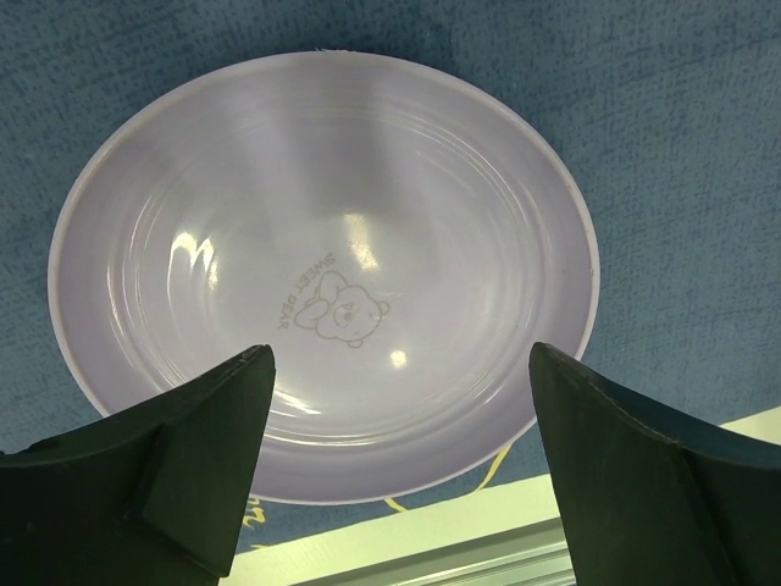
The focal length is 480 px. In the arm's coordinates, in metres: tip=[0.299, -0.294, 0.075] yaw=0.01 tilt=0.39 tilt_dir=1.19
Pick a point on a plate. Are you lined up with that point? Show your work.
Plate: at (350, 213)
Spot straight below the gripper: (381, 278)
Gap right in the image ≈ -0.011 m
Gap up in the image ≈ 0.029 m
Image right, in the arm's axes = (cos(yaw), sin(yaw)) = (cos(0.01), sin(0.01)) = (1.000, 0.010)
Image up, in the arm's axes = (-sin(yaw), cos(yaw)) = (-0.010, 1.000)
Move = gap right × image right + gap up × image up = -0.011 × (1.000, 0.010) + 0.029 × (-0.010, 1.000) = (-0.011, 0.029) m
Goal = tip + move = (0.299, -0.294) + (-0.011, 0.029) = (0.288, -0.265) m
Length of the move = √((-0.011)² + 0.029²) = 0.031 m
Lined up (within 0.02 m)? 0.031 ≥ 0.02, so no
